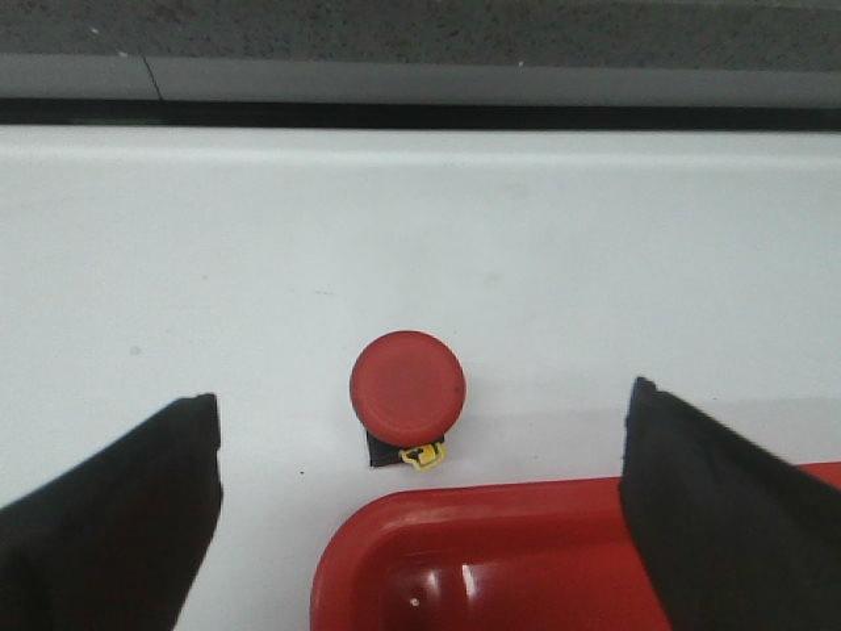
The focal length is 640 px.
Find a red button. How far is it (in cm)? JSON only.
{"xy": [408, 380], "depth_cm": 21.2}
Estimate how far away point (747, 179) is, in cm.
34.4
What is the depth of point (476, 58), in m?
0.282
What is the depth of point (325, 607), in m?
0.219
